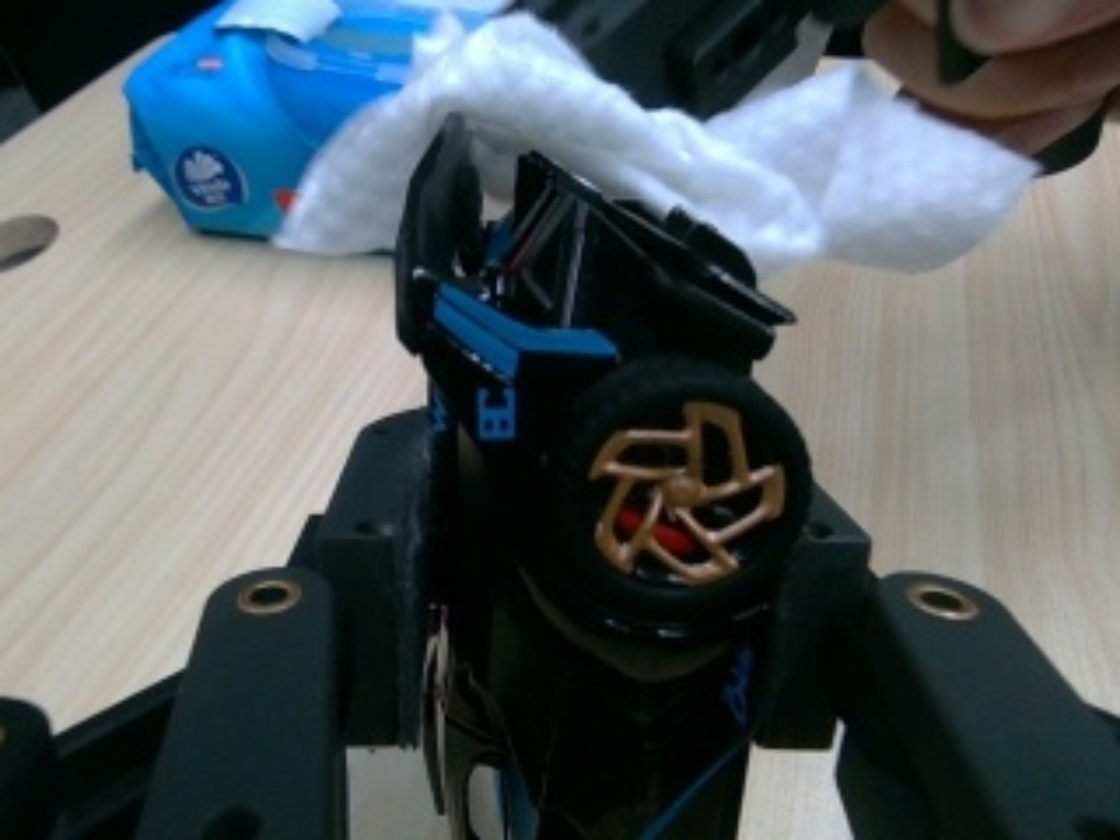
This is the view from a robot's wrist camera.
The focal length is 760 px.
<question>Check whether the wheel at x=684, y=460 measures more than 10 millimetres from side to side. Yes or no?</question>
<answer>yes</answer>
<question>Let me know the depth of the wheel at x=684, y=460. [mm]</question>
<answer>~73 millimetres</answer>
